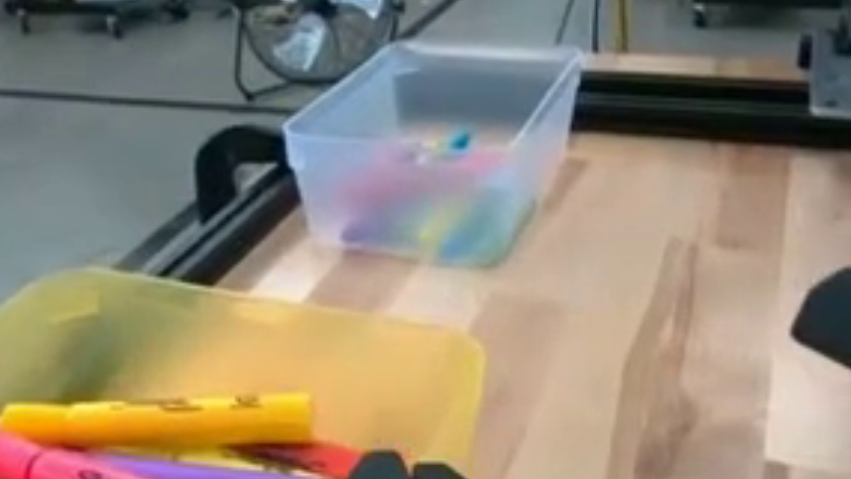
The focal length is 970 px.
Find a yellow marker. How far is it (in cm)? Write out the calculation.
Pixel: (242, 418)
Opposite edges: (4, 431), (310, 417)
Apparent size = √((310 − 4)² + (431 − 417)²) = 306 px
True size ≈ 11.1 cm
Distance from the camera = focal length × true size ÷ apparent size = 970 × 11.1 ÷ 306 = 35.2 cm
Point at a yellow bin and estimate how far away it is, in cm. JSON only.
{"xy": [102, 334], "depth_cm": 40.0}
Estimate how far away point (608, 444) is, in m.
0.372
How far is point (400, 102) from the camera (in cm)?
64.5
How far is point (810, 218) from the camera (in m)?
0.517
